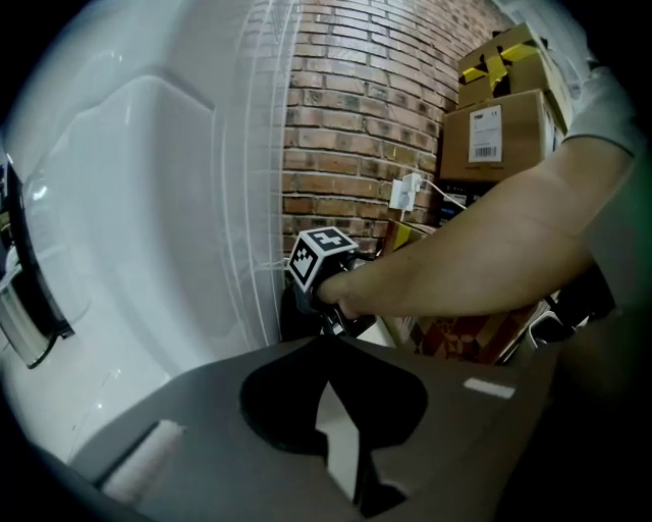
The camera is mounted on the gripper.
the spot at (297, 258) further than 0.1 metres from cam -> Yep.
Who is nearer to the camera, the spot at (442, 335) or the spot at (443, 189)? -> The spot at (442, 335).
Is the spot at (367, 281) set back farther from the camera than the spot at (328, 241)? -> Nope.
Going by depth from the camera, is the spot at (293, 136) the nearer one relative to the spot at (450, 355)? -> Nope.
Find the real distance, not the image one, between the spot at (442, 335) and the spot at (443, 189). -> 0.452 metres.
